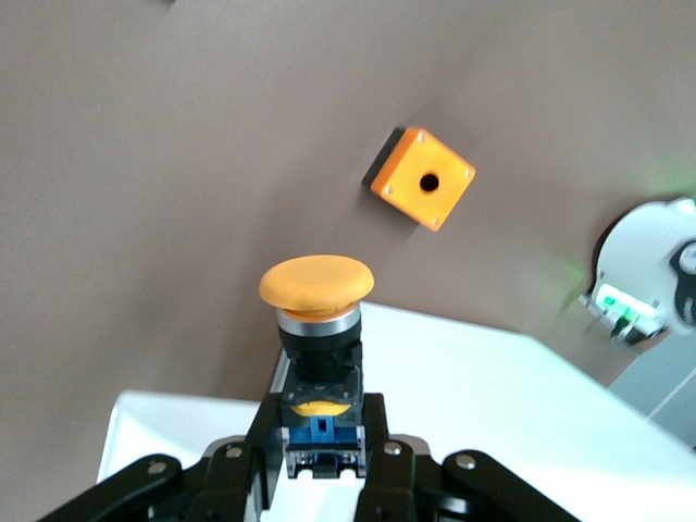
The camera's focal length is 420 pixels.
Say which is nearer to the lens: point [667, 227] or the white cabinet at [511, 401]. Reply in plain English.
Of point [667, 227] and the white cabinet at [511, 401], the lower depth value goes to the white cabinet at [511, 401].

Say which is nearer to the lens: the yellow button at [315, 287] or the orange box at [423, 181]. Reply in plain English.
Of the yellow button at [315, 287] and the orange box at [423, 181], the lower depth value goes to the yellow button.

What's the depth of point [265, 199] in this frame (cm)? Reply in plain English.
Point [265, 199] is at a depth of 44.3 cm.

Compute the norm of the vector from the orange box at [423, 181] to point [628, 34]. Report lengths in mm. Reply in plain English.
Measured point to point, the orange box at [423, 181] and point [628, 34] are 313 mm apart.

